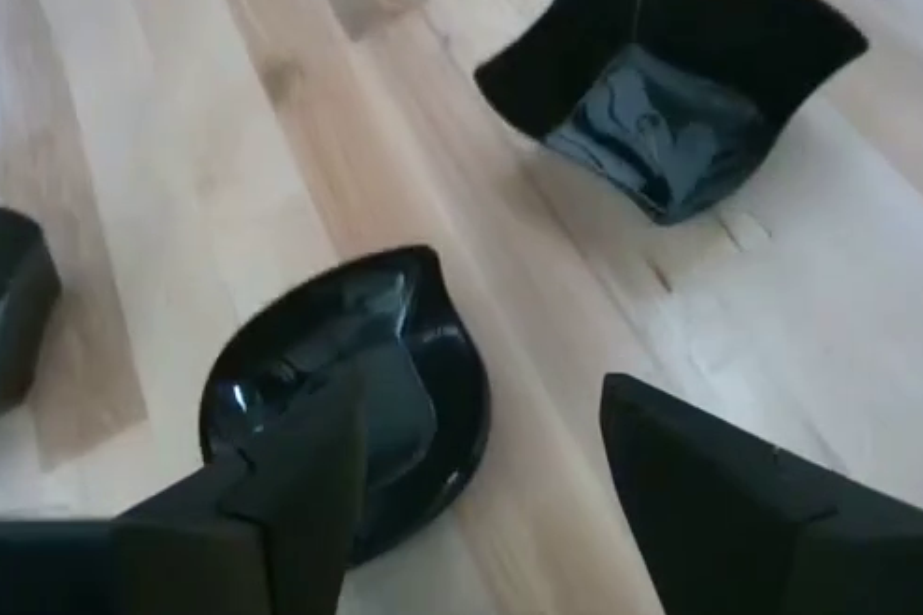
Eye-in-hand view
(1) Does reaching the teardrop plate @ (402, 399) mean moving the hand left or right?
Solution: Left
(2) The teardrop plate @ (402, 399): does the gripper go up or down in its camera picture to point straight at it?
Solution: Down
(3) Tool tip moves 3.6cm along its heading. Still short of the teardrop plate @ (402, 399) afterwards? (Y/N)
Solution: Y
